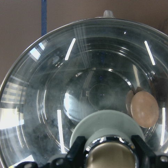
[request] What's the distance from my viewpoint to the surface at column 151, row 120?
[1] 23 centimetres [2] 51 centimetres
[reply] [1]
[request] Camera-to-surface at column 131, row 76 range?
[1] 16 centimetres [2] 11 centimetres [3] 7 centimetres [4] 24 centimetres
[reply] [4]
[request] How far is the surface at column 1, row 124 from where the picture was taken?
[1] 108 centimetres [2] 60 centimetres [3] 34 centimetres [4] 19 centimetres
[reply] [4]
[request] Estimate the distance between the camera and the surface at column 102, row 101.
[1] 27 centimetres [2] 10 centimetres [3] 16 centimetres
[reply] [1]
[request] Depth-wise, the surface at column 93, row 111 or the surface at column 31, row 52: which comes first?
[1] the surface at column 31, row 52 [2] the surface at column 93, row 111
[reply] [1]
